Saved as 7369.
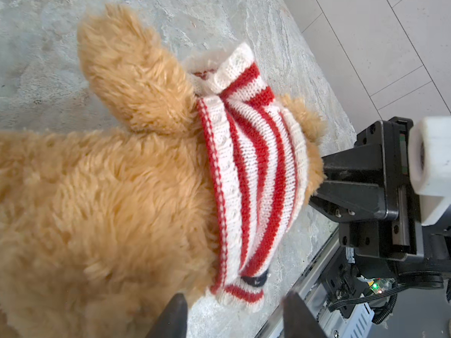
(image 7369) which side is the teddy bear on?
Left
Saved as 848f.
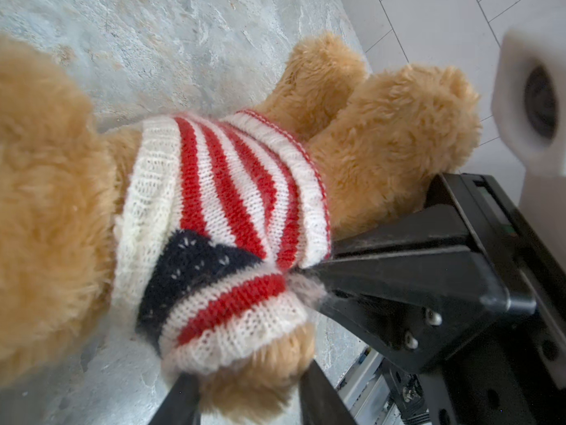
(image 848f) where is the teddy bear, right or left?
Left
